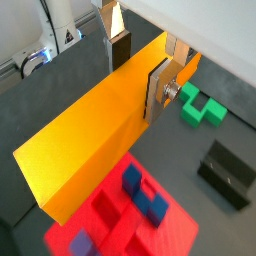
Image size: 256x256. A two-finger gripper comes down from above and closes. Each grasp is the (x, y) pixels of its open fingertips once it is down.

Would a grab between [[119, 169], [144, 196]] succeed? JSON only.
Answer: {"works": true}

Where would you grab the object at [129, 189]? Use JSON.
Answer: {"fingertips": [[118, 167], [145, 197]]}

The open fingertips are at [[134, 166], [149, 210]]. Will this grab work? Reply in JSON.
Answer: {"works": false, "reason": "finger_hits_object"}

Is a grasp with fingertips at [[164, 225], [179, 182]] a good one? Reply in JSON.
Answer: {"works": false, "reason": "finger_hits_object"}

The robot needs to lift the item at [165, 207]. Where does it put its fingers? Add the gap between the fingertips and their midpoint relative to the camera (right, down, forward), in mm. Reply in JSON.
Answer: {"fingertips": [[146, 199], [166, 223]], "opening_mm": 51, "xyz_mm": [64, 126, 317]}

